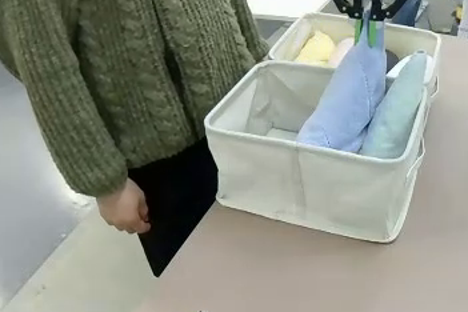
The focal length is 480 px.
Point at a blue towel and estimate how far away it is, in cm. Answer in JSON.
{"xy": [354, 95], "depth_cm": 64.9}
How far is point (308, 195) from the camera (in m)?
0.646
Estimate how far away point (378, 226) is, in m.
0.639
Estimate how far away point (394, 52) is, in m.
0.940
